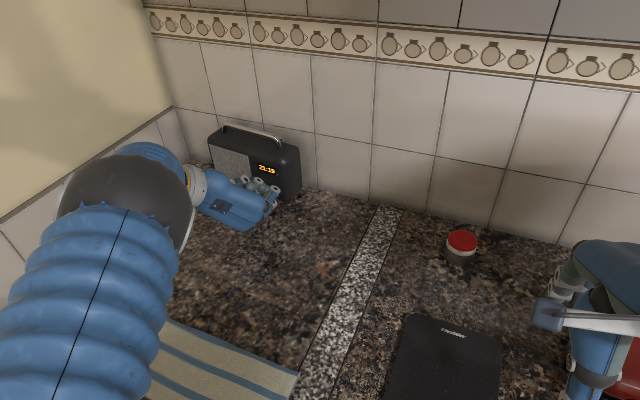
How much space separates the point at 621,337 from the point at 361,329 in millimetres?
471

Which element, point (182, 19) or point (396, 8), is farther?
point (182, 19)

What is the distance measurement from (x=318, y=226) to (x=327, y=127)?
0.806ft

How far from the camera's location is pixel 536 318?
252 millimetres

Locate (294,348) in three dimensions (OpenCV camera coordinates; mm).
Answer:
(-48, 277, 732)

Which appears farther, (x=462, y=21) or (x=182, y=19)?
(x=182, y=19)

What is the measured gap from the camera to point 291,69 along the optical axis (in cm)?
90.5

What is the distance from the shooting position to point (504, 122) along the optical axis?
0.78 meters

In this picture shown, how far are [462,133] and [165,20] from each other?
0.76 meters

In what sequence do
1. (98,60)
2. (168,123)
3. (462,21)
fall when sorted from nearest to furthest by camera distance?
(462,21), (98,60), (168,123)

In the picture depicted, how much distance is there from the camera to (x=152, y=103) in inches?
41.97

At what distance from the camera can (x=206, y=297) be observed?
82.9cm

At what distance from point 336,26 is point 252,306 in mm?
598

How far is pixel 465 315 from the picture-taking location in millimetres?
770

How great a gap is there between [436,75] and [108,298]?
2.348 ft

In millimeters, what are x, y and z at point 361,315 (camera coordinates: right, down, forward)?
(83, 230, 781)

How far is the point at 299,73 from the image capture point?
0.90m

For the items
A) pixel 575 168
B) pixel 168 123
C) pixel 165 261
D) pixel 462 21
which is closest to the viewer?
pixel 165 261

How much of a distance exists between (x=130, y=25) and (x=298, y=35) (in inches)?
16.88

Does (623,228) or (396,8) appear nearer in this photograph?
(396,8)

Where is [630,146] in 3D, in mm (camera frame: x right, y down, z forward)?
(567, -98, 717)

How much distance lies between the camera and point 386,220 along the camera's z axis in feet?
3.24

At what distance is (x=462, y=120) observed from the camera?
815mm
